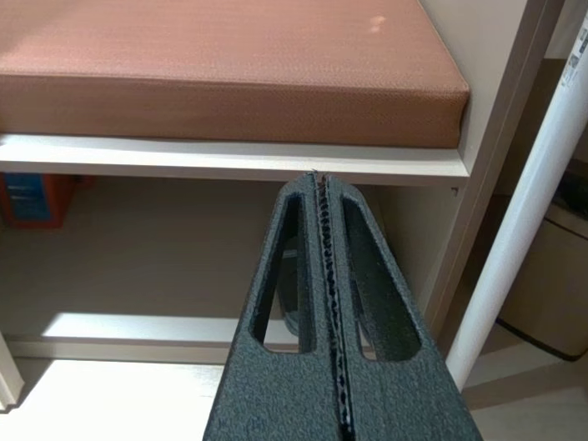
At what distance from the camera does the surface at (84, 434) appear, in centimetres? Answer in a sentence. The distance between the lens and the surface at (84, 434) is 83.8 cm.
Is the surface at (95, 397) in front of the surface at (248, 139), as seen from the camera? nope
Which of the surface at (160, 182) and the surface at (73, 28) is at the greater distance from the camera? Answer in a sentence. When the surface at (160, 182) and the surface at (73, 28) are compared by camera distance, the farther is the surface at (160, 182).
